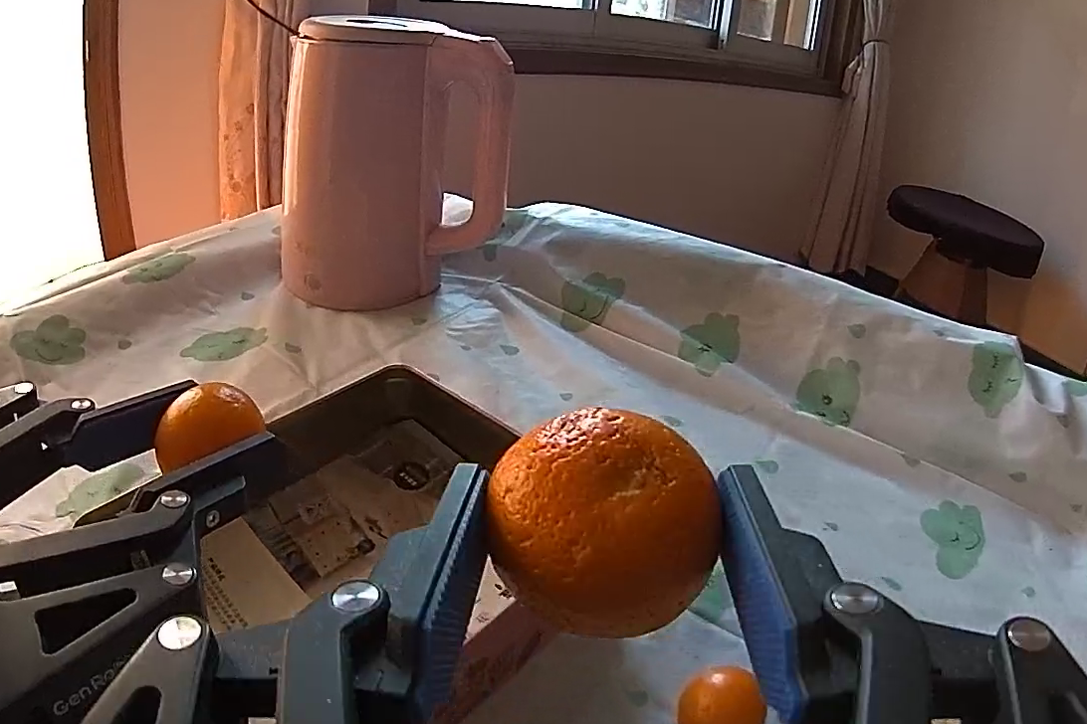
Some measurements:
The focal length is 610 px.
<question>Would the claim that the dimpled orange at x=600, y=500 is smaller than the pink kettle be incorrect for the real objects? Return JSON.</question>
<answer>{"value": "no"}</answer>
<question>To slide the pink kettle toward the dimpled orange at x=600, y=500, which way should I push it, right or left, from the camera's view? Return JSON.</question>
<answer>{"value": "right"}</answer>
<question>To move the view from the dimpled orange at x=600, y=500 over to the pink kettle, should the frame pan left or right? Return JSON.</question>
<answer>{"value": "left"}</answer>
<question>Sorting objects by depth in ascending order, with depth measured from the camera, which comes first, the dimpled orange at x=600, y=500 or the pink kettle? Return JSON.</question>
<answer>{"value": "the dimpled orange"}</answer>
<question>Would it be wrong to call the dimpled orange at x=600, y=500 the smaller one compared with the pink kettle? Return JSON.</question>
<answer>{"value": "no"}</answer>
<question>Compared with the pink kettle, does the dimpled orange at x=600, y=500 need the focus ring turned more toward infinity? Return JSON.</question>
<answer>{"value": "no"}</answer>
